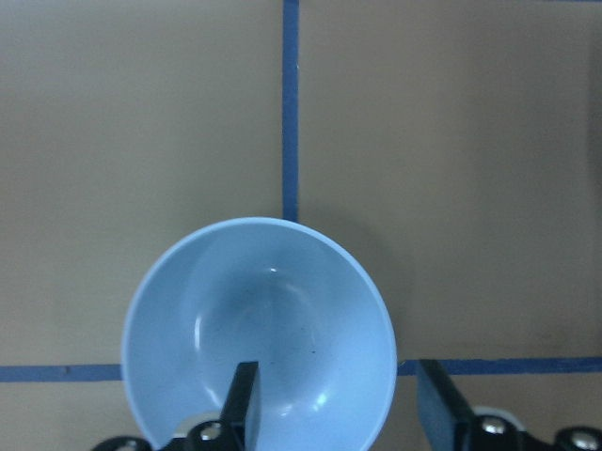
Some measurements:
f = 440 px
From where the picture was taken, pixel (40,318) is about 265mm away.
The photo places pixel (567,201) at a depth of 272mm.
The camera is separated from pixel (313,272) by 246mm.
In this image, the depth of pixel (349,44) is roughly 269mm.
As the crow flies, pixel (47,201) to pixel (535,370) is 317mm.
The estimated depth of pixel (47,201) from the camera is 265mm.
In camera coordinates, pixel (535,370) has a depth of 270mm.
